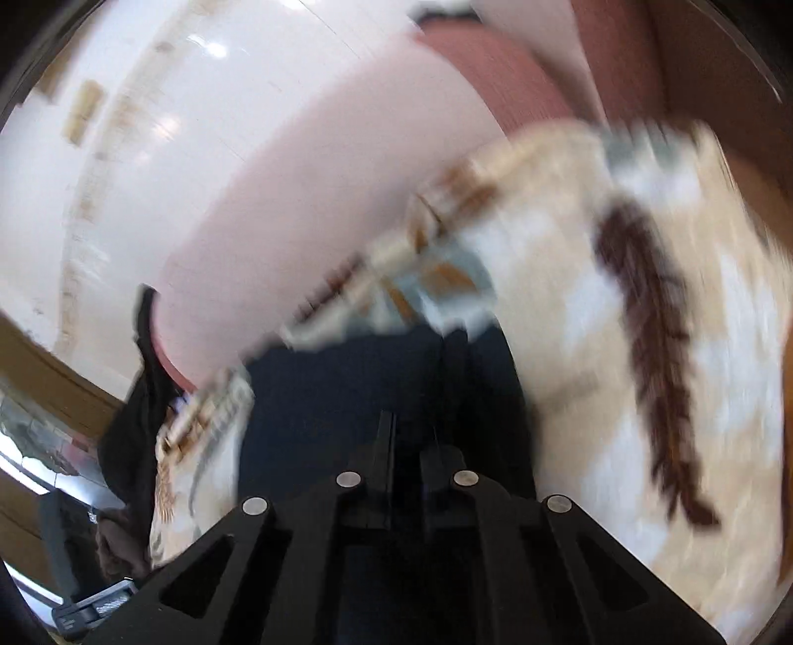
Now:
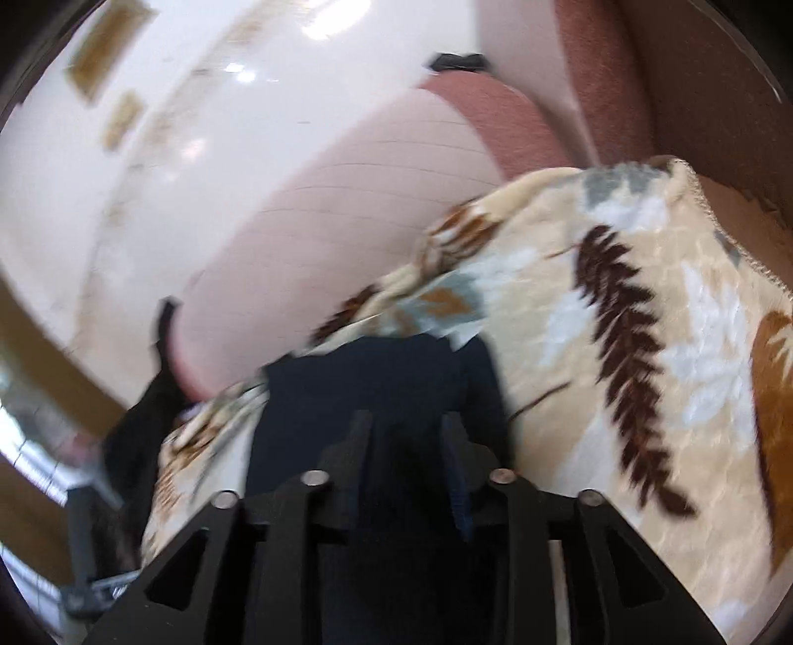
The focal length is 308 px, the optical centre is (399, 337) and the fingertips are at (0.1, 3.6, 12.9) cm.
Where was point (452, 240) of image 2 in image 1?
[450, 206]
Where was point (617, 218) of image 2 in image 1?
[643, 189]
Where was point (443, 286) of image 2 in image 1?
[442, 258]
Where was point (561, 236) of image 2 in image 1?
[578, 206]
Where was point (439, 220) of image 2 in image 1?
[433, 180]
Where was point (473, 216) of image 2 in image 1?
[474, 179]
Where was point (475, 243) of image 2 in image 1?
[476, 209]
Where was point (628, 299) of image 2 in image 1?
[657, 283]
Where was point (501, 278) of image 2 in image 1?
[509, 250]
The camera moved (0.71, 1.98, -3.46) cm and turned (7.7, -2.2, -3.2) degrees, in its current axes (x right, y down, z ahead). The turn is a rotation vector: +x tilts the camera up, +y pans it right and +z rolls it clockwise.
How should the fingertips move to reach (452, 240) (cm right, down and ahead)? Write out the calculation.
Same point in image 1: (450, 206)
Lens distortion: too large to triangulate
Depth ≈ 31.4 cm
Right of the camera ≈ 5.6 cm
Down from the camera ≈ -10.3 cm
From the fingertips = (right, down, depth) - fingertips = (5.6, -10.3, 31.4) - (0.1, 3.6, 12.9) = (5.5, -13.9, 18.5) cm
Would closing now pinch that exact spot? no
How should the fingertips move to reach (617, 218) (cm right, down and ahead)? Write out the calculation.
Same point in image 1: (643, 189)
Lens distortion: too large to triangulate
Depth ≈ 18.5 cm
Right of the camera ≈ 17.2 cm
Down from the camera ≈ -9.4 cm
From the fingertips = (right, down, depth) - fingertips = (17.2, -9.4, 18.5) - (0.1, 3.6, 12.9) = (17.1, -13.0, 5.6) cm
Would closing now pinch that exact spot? no
